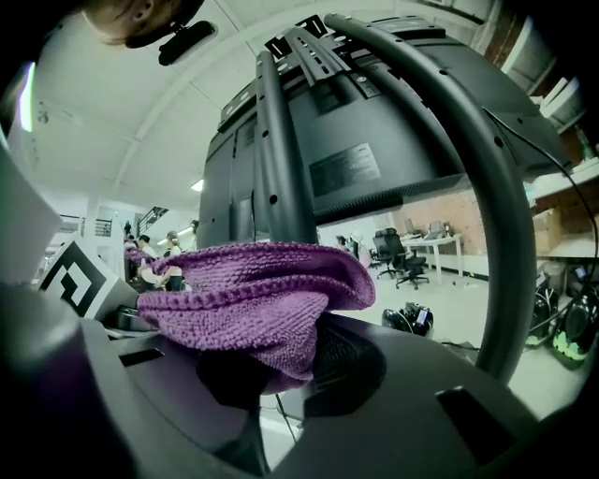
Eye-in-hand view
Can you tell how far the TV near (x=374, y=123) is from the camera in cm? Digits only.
15.5
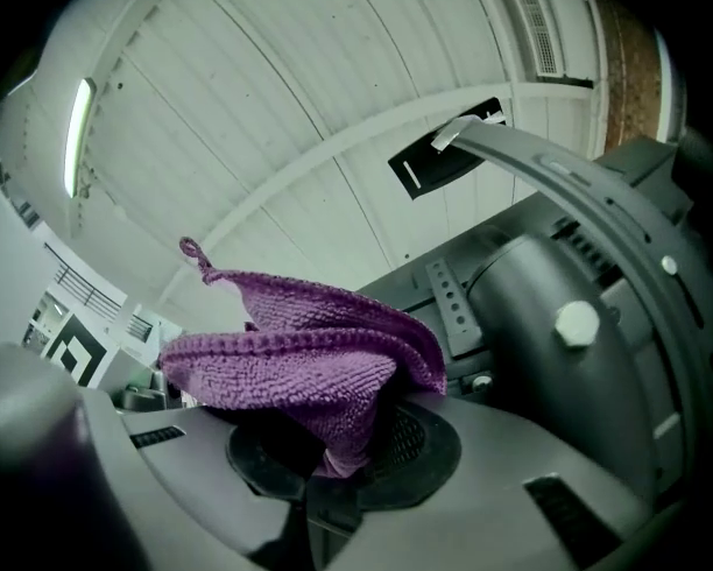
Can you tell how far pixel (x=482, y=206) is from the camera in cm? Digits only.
144.0
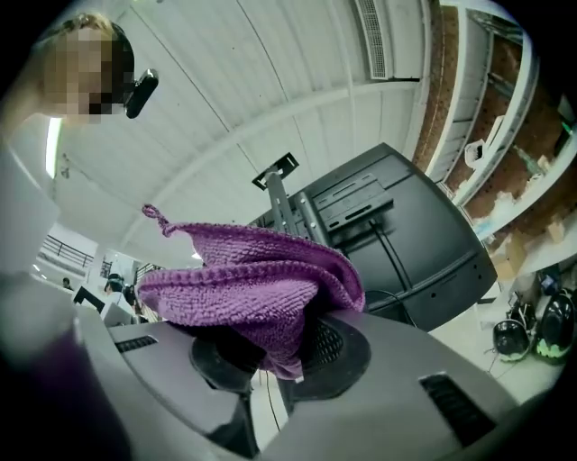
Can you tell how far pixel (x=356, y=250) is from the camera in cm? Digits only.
39.0
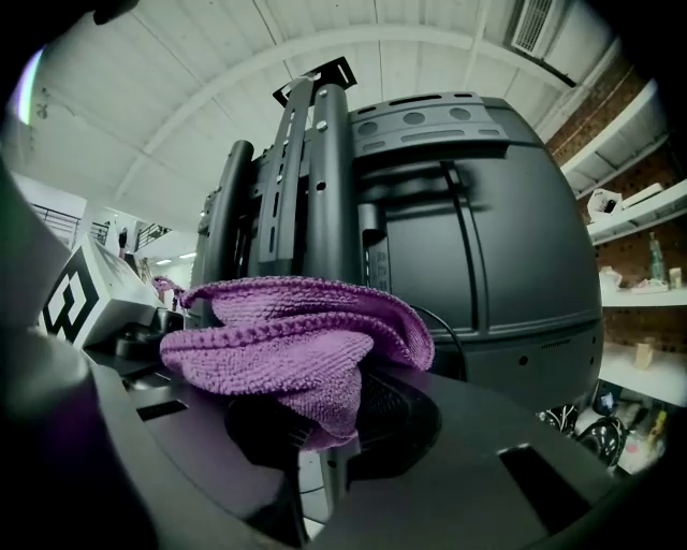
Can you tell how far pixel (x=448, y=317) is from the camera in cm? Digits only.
17.9
